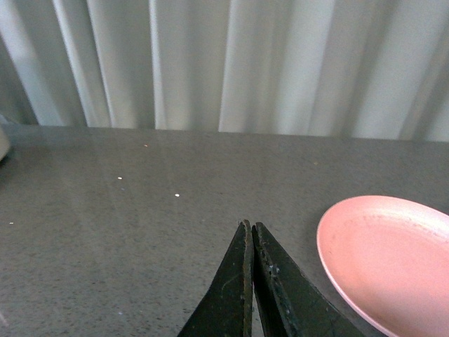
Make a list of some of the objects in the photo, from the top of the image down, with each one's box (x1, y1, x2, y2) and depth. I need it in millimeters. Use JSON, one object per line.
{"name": "gray curtain", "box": [0, 0, 449, 141], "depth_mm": 575}
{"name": "pink plate", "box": [317, 196, 449, 337], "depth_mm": 362}

